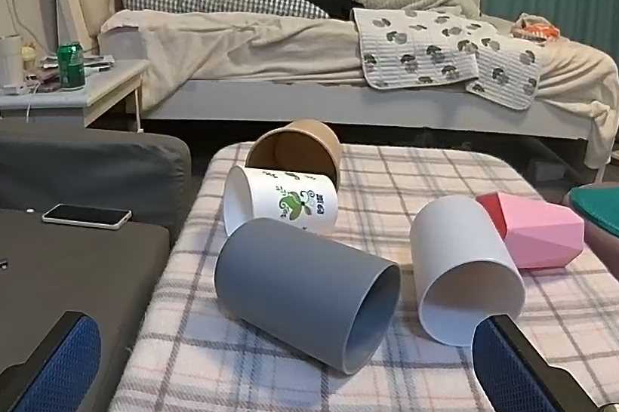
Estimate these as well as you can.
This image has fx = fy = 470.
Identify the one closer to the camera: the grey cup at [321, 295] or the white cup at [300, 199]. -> the grey cup
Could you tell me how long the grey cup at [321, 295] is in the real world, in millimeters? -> 119 millimeters
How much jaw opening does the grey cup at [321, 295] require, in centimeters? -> 6.6 centimeters
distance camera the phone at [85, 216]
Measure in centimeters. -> 81.1 centimeters
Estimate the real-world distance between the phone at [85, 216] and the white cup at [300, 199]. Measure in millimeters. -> 582 millimeters
